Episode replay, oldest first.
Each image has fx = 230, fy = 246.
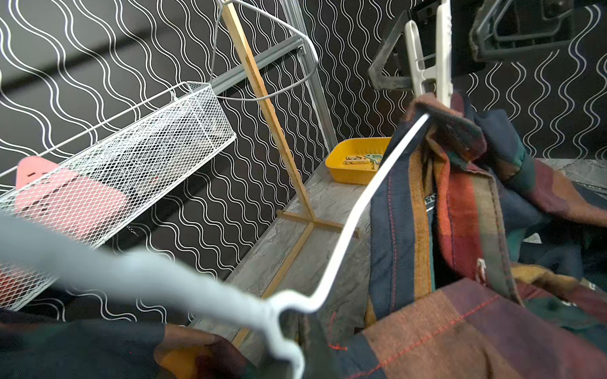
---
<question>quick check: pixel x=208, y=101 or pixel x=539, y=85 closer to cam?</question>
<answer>Pixel x=208, y=101.</answer>
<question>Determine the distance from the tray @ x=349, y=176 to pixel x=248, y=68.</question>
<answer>41.2 cm.</answer>
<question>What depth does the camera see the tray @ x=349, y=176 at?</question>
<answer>69.2 cm.</answer>
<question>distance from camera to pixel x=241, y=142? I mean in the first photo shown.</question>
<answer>63.0 cm.</answer>
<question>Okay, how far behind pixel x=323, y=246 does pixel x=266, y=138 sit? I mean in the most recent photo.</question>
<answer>13.0 cm.</answer>
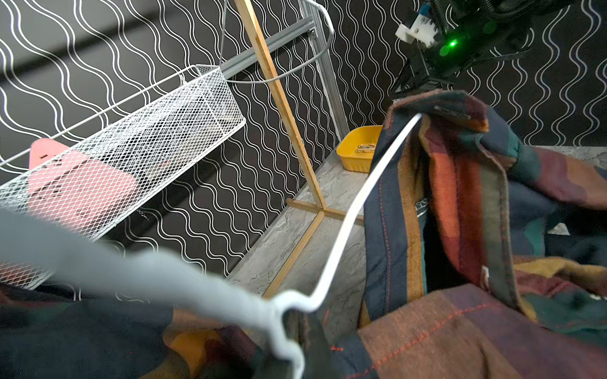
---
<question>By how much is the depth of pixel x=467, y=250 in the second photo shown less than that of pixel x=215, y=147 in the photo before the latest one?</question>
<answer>26.4 cm.</answer>
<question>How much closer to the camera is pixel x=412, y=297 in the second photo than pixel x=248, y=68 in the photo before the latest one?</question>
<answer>25.5 cm.</answer>
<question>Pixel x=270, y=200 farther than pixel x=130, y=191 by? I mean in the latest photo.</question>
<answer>37.6 cm.</answer>
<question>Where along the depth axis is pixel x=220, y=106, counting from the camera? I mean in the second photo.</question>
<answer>40.1 cm.</answer>
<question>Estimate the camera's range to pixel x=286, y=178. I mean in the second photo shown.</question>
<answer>73.3 cm.</answer>
